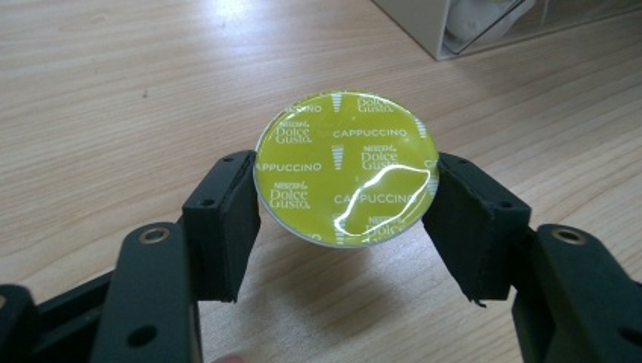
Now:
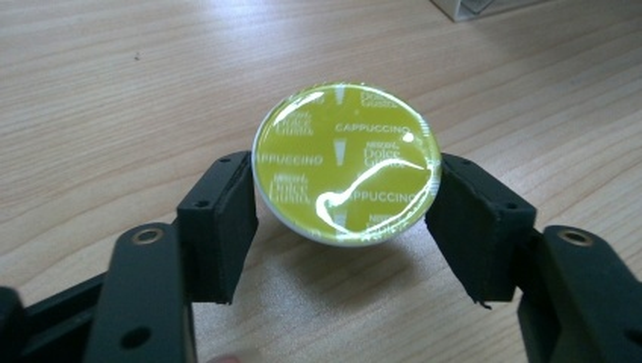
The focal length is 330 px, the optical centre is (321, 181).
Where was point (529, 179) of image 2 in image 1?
hidden
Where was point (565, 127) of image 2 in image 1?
[537, 159]
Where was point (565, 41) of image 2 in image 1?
[538, 79]
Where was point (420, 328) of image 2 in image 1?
[403, 348]
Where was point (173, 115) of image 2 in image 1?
[178, 149]
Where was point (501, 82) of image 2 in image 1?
[479, 117]
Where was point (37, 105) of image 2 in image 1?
[53, 140]
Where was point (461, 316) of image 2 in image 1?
[440, 336]
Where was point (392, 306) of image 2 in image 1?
[378, 327]
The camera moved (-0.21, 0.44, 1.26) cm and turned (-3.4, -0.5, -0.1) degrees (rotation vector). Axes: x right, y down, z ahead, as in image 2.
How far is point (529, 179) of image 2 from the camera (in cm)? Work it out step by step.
Match in image 1: hidden, so can't triangulate
Depth by eye ≈ 13.6 cm
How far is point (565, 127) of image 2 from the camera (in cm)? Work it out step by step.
Match in image 1: (537, 159)
Lens distortion: small
Corrected for the turn = (537, 159) rotated by (3.4, 0.5, 0.1) degrees = (542, 139)
Shift in x = 542 - 565 = -23 px
Pixels from centre = 542 - 321 = 221 px
Depth = (focal length × move right - pixels from centre × move ahead) / shift = (330 × (-0.21) - 221 × 1.26) / (-23) = (-69.3 - 278.46) / (-23) = -347.76 / (-23) = 15.1 cm
